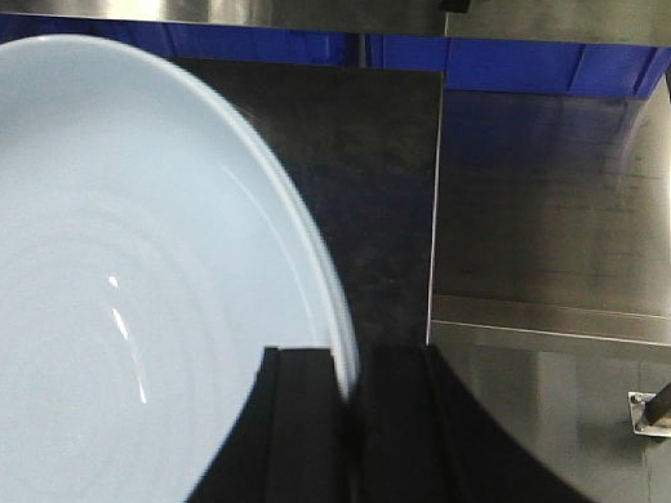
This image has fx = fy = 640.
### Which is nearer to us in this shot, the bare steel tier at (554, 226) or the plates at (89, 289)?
the plates

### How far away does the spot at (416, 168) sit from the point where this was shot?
0.385 m

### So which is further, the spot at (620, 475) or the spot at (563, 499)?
the spot at (620, 475)

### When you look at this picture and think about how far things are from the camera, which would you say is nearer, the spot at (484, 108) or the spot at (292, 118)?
the spot at (292, 118)

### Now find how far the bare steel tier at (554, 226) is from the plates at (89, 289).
0.726 m

